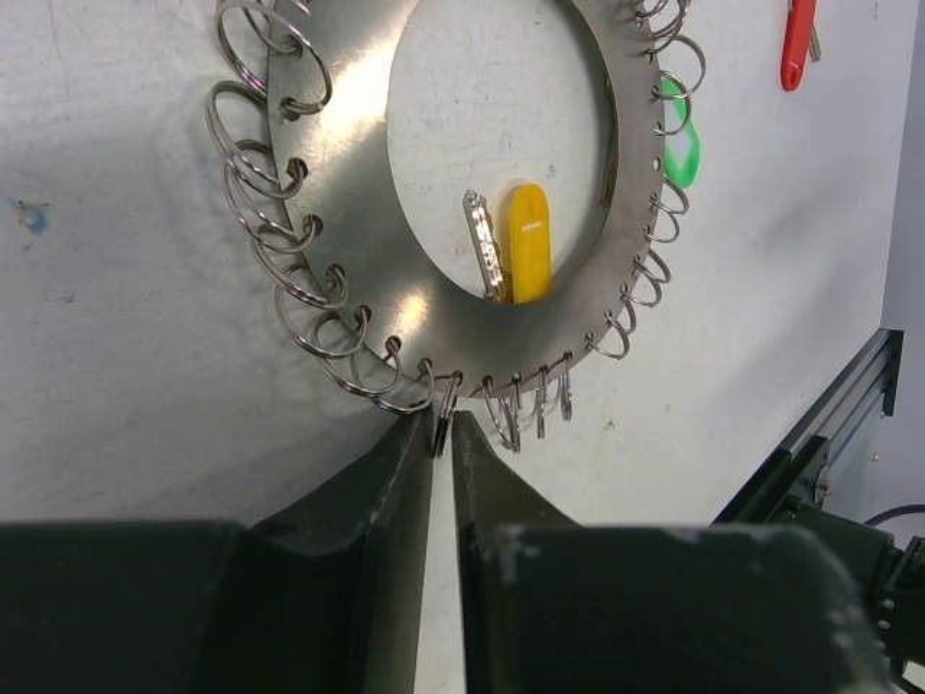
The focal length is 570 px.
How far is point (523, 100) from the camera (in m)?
0.159
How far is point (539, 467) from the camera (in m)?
0.194
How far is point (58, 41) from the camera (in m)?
0.089
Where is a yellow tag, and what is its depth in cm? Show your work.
Pixel: (528, 224)
Edges: (526, 186), (533, 299)
Apparent size = √((533 - 526)² + (299 - 186)²) = 113 px
Real size ≈ 3.2 cm
Distance = focal length · real size / apparent size = 570 · 3.2 / 113 = 16.1 cm
